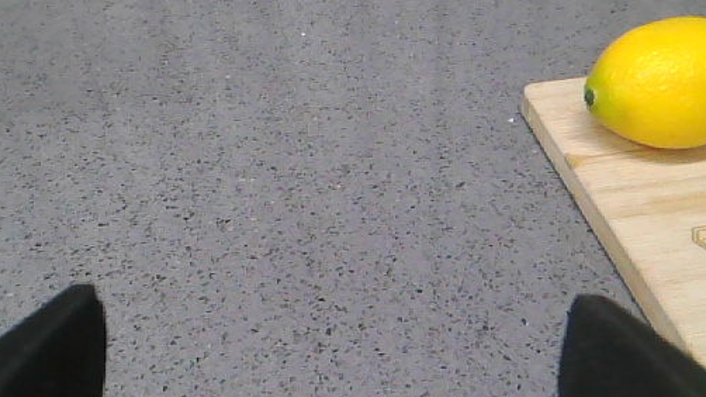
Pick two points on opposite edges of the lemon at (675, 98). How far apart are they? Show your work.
Physical size: about 6.4 cm
Opposite edges: (675, 17), (675, 148)
Apparent size = 148 - 17 = 131 px
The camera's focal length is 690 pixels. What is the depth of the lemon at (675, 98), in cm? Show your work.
Depth = focal length * physical size / apparent size = 690 * 6.4 / 131 = 33.7 cm
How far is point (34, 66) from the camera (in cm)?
49.4
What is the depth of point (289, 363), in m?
0.289
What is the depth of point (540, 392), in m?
0.274
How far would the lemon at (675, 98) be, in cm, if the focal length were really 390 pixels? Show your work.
Depth = focal length * physical size / apparent size = 390 * 6.4 / 131 = 19.1 cm
